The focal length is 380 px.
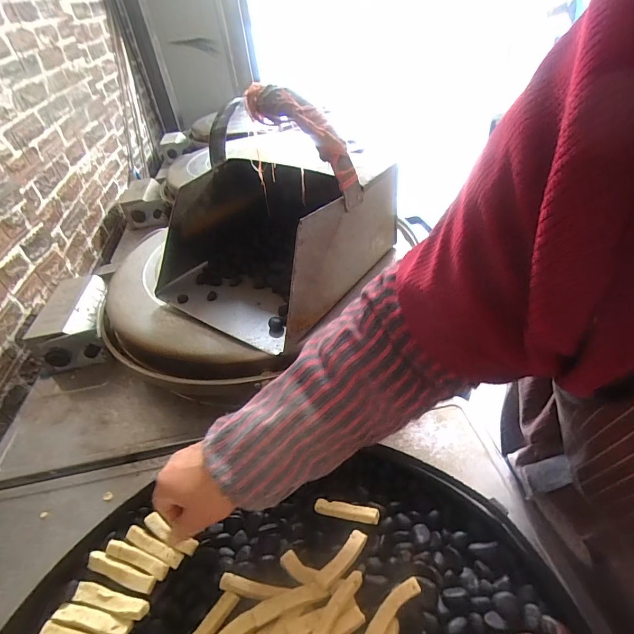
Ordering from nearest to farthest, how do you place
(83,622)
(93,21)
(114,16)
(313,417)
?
(313,417) < (83,622) < (93,21) < (114,16)

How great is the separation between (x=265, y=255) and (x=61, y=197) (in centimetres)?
69.5

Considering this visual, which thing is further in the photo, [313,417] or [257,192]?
[257,192]

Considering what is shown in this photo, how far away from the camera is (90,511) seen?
20.25 inches

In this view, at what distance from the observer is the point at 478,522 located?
0.400 metres

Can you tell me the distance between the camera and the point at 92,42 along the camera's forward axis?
4.374 feet

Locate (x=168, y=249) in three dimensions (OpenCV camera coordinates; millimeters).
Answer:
(-248, -112, 627)

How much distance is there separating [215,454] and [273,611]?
154mm

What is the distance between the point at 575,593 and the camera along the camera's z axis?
38.5cm

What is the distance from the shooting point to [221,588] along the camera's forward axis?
381 mm

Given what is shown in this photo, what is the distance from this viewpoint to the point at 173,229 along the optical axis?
617mm

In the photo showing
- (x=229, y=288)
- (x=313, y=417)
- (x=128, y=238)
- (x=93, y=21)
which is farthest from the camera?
(x=93, y=21)

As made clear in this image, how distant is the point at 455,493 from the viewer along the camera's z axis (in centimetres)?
42.6

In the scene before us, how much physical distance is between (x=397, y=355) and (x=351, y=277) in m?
0.297

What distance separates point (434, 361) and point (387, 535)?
0.225m

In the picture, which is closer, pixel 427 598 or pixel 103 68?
pixel 427 598

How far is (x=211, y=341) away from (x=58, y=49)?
1181 millimetres

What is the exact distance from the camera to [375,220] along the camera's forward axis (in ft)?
2.013

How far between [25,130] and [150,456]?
0.879 meters

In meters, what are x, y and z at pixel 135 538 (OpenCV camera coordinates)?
(-0.205, 0.250, 0.424)

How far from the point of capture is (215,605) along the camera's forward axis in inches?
14.50

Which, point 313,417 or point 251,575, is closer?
point 313,417

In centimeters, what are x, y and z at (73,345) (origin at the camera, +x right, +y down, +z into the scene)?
(-45.6, 5.3, 70.2)
